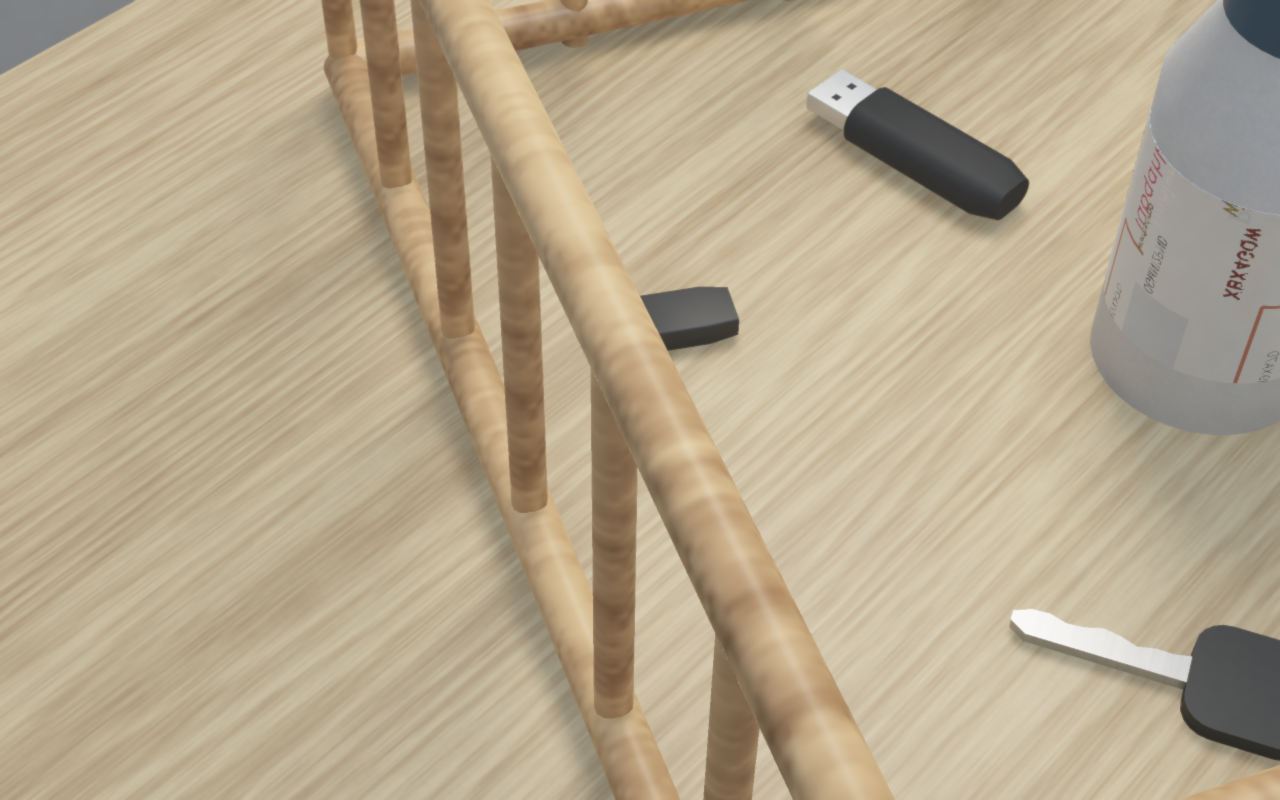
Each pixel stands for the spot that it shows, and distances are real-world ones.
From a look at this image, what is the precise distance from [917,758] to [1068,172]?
0.15 m

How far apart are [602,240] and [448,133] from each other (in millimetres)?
85

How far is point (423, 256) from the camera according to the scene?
38.7 centimetres

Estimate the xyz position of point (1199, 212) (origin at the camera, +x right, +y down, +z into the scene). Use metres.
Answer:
(0.098, -0.033, 0.338)

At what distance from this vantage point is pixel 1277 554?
354 mm

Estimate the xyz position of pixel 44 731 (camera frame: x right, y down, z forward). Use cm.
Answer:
(-10.0, 5.6, 32.6)

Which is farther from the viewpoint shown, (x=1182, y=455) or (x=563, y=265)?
(x=1182, y=455)

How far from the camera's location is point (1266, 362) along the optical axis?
358 millimetres

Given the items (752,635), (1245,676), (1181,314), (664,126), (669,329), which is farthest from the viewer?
(664,126)

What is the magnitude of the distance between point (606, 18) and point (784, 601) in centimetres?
25.2

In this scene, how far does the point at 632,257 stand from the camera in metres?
0.40

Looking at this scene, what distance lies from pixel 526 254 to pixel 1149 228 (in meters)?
0.12

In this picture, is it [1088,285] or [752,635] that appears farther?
[1088,285]

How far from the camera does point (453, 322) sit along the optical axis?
369 mm

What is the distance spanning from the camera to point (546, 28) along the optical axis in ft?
1.45

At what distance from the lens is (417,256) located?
38.8 centimetres

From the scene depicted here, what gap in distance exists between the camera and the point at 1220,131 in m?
0.33
